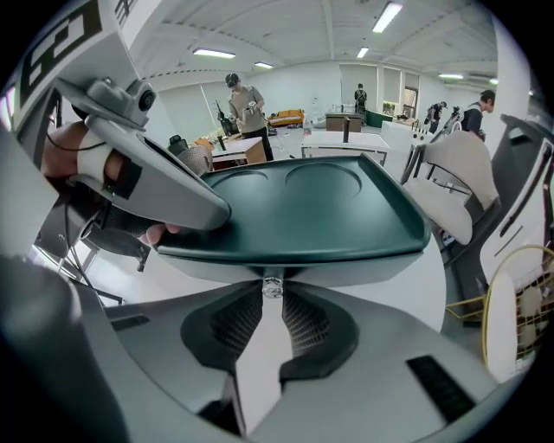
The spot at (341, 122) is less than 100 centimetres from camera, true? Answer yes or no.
No.
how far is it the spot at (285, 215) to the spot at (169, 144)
422.5 centimetres.
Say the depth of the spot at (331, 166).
14.7 centimetres.
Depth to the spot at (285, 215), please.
10.5 centimetres.
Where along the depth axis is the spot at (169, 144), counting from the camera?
261.8 centimetres.
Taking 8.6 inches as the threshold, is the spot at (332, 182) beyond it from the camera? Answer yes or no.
No.
